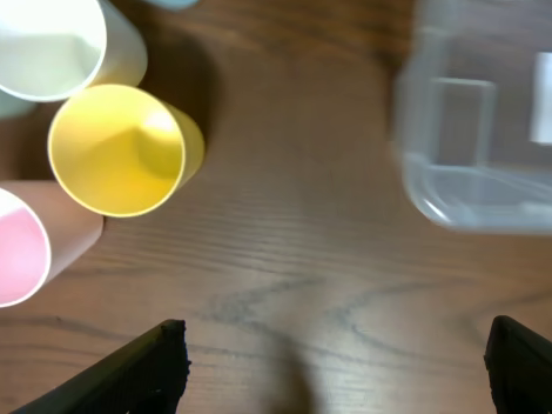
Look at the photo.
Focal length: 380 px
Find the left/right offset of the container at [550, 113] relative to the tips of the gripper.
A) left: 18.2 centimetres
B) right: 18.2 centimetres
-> B
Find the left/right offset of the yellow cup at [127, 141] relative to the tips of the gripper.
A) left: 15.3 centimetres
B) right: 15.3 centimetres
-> A
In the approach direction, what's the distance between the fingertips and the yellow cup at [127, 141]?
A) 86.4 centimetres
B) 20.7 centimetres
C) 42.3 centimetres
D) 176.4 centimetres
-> B
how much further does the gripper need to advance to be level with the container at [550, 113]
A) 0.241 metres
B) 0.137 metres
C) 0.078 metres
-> A
